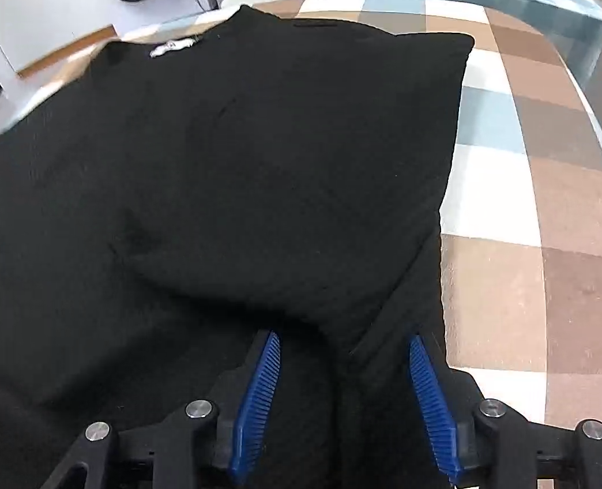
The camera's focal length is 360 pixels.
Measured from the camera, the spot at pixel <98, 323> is 14.9 centimetres away.
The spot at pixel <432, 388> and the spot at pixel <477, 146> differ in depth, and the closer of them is the spot at pixel <432, 388>.
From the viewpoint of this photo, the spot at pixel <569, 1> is 50.6 centimetres away.
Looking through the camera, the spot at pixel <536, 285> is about 13.3 centimetres away.
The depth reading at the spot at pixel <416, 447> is 10.3 centimetres.
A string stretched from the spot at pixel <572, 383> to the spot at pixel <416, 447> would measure 7.6 centimetres.
